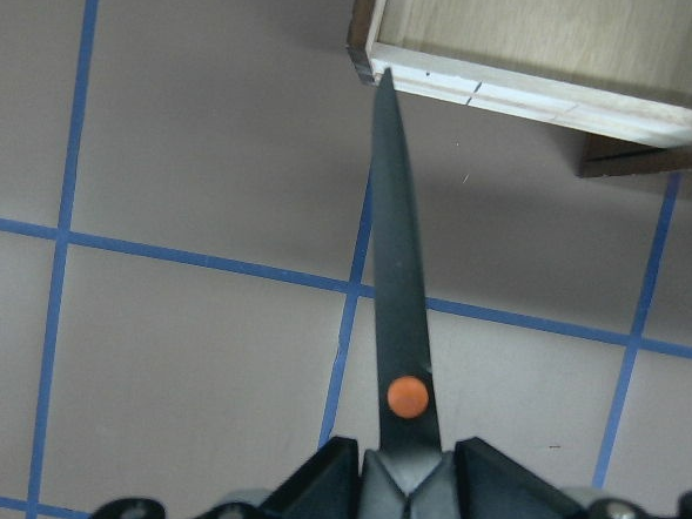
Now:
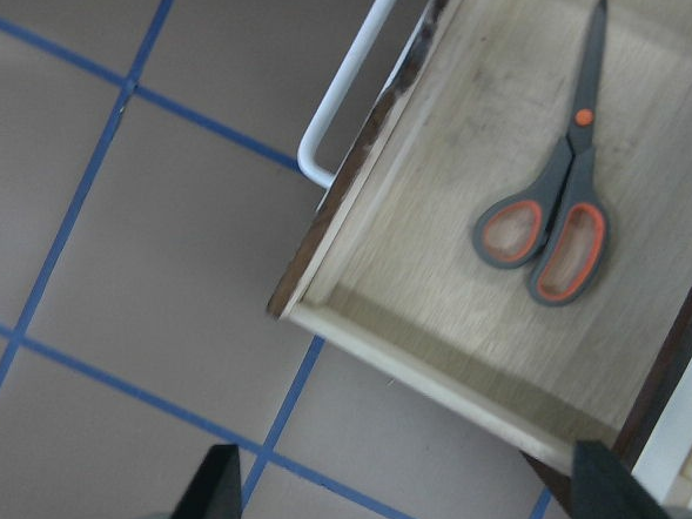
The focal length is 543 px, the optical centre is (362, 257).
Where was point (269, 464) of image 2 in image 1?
[360, 300]
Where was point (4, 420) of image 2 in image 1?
[76, 326]
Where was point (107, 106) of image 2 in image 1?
out of view
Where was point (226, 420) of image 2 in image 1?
[306, 265]
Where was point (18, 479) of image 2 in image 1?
[108, 383]
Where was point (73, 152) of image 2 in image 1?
[62, 15]
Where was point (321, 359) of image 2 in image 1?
hidden
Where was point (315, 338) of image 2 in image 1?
hidden
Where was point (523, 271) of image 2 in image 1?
out of view
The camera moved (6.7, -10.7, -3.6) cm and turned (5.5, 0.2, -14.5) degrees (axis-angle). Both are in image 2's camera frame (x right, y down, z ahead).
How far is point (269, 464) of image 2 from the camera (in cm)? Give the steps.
In image 1: (360, 300)
Lens distortion: small
With the camera's turn undone = (360, 300) rotated by (-5.5, -0.2, 14.5) degrees = (341, 350)
Disparity in y = 350 − 464 = -114 px
Pixels from centre = 350 − 257 = 93 px
Depth = (focal length × move down − pixels from centre × move ahead) / disparity = (543 × (-10.7) − 93 × (-3.6)) / (-114) = (-5810.1 − (-334.8)) / (-114) = -5475.3 / (-114) = 48.0 cm
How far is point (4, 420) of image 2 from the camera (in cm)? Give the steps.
In image 1: (76, 326)
Lens distortion: small
With the camera's turn undone = (76, 326) rotated by (-5.5, -0.2, 14.5) degrees = (56, 304)
Disparity in y = 304 − 420 = -116 px
Pixels from centre = 304 − 257 = 47 px
Depth = (focal length × move down − pixels from centre × move ahead) / disparity = (543 × (-10.7) − 47 × (-3.6)) / (-116) = (-5810.1 − (-169.2)) / (-116) = -5640.9 / (-116) = 48.6 cm
